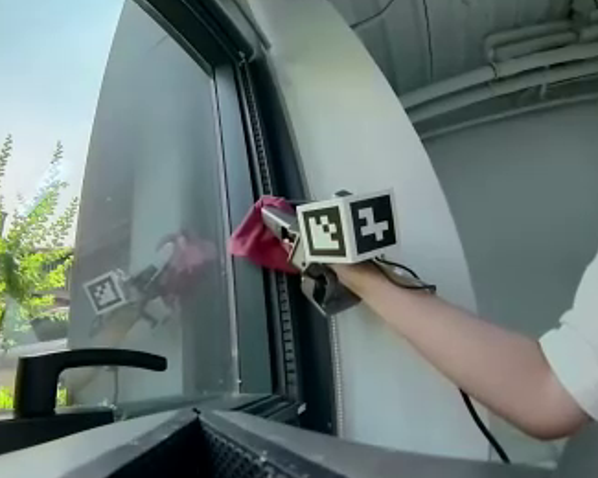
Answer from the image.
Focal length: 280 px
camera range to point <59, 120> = 25cm
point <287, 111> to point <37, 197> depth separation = 41cm
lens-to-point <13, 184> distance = 18cm
